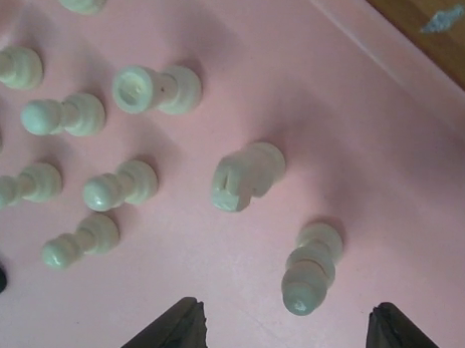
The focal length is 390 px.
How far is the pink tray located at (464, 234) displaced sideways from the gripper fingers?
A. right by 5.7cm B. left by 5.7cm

A.

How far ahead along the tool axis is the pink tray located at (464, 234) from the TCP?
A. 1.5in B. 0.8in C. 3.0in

A.

